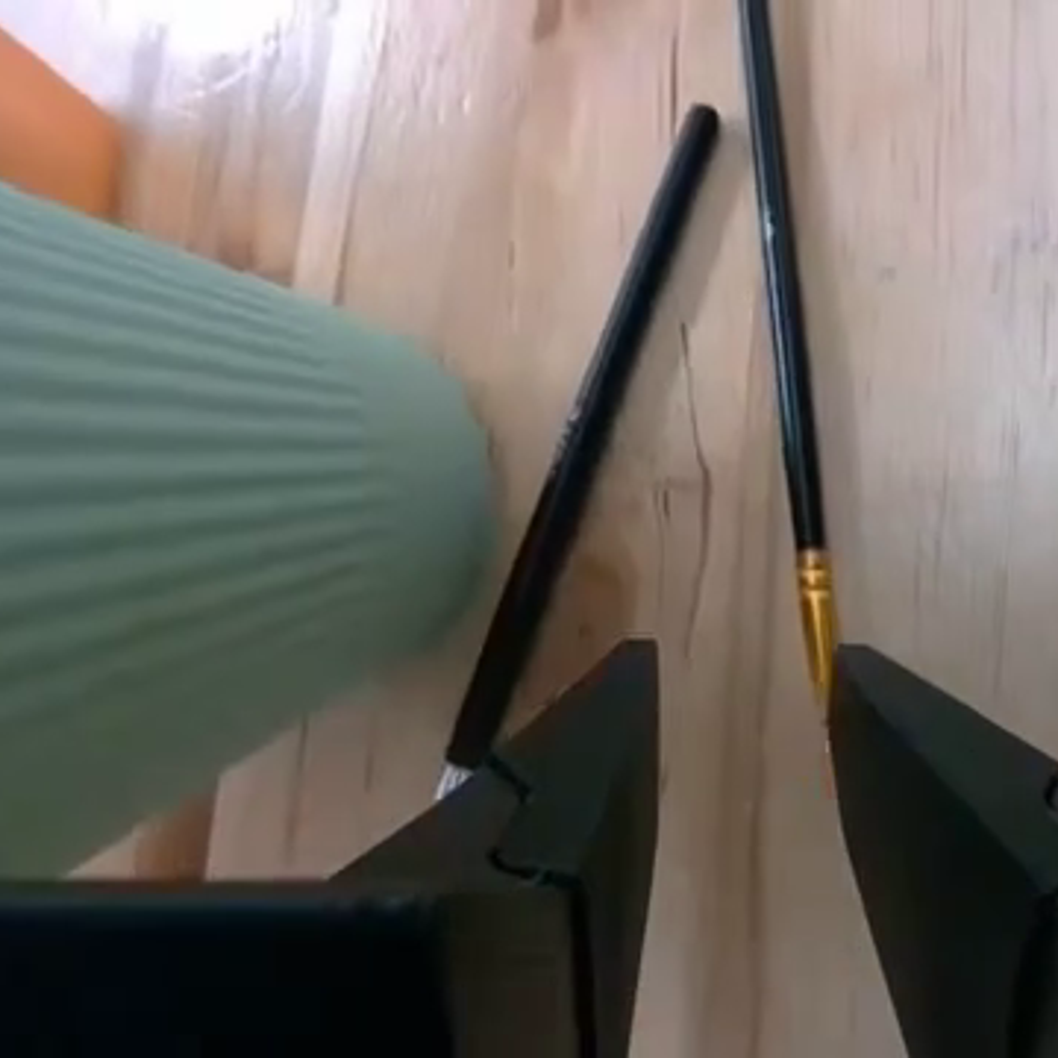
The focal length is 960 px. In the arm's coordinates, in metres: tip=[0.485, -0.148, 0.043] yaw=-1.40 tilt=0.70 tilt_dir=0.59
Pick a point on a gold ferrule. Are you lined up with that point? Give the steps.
Gold ferrule: at (815, 568)
Where the gripper would land if it went straight down: (785, 721)
Error right in the image: about 0.006 m
Error up in the image: about 0.019 m
Image right, in the arm's axes = (cos(yaw), sin(yaw)) = (cos(-1.40), sin(-1.40)) = (0.170, -0.985)
Image up, in the arm's axes = (-sin(yaw), cos(yaw)) = (0.985, 0.170)
Move = error right * image right + error up * image up = 0.006 * (0.170, -0.985) + 0.019 * (0.985, 0.170) = (0.020, -0.003) m
Target = tip + move = (0.485, -0.148) + (0.020, -0.003) = (0.505, -0.151) m
Length of the move = sqrt(0.020^2 + (-0.003)^2) = 0.02022 m
Lined up (within 0.02 m)? 0.02022 >= 0.02, so no
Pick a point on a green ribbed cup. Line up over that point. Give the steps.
Green ribbed cup: at (104, 509)
Where the gripper would land if it went straight down: (785, 721)
Error right in the image: about -0.043 m
Error up in the image: about 0.012 m
Image right, in the arm's axes = (cos(yaw), sin(yaw)) = (cos(-1.40), sin(-1.40)) = (0.170, -0.985)
Image up, in the arm's axes = (-sin(yaw), cos(yaw)) = (0.985, 0.170)
Move = error right * image right + error up * image up = -0.043 * (0.170, -0.985) + 0.012 * (0.985, 0.170) = (0.005, 0.044) m
Target = tip + move = (0.485, -0.148) + (0.005, 0.044) = (0.490, -0.104) m
Length of the move = sqrt(0.005^2 + 0.044^2) = 0.044 m
Already lined up (within 0.02 m)? 0.044 >= 0.02, so no
